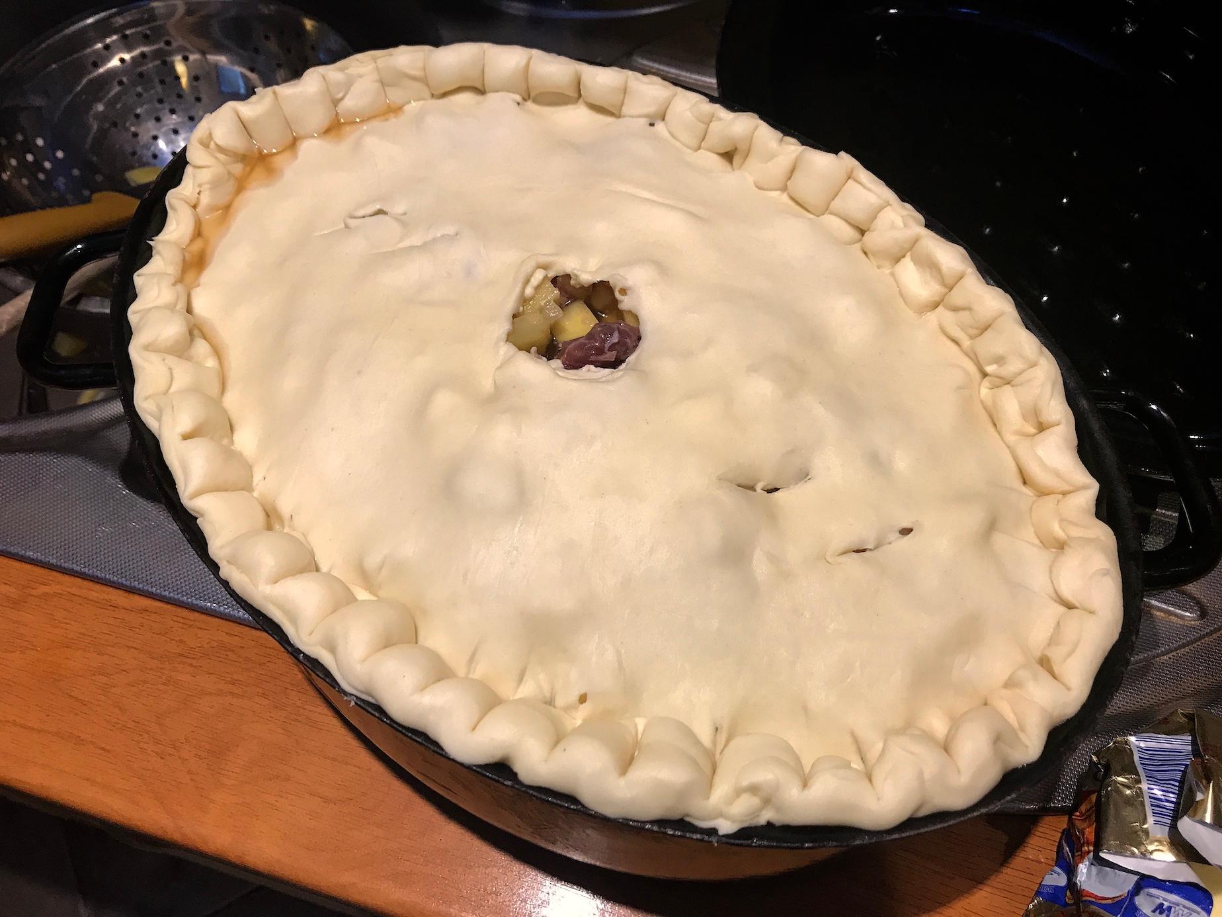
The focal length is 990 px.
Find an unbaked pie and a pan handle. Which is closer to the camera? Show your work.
Unbaked pie: at (651, 484), depth: about 31.2 cm
Pan handle: at (47, 317), depth: about 37.7 cm
Depths: 31.2 < 37.7
Closer to the camera: unbaked pie
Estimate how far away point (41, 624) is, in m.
0.407
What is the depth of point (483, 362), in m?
0.335
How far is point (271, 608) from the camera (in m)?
0.296
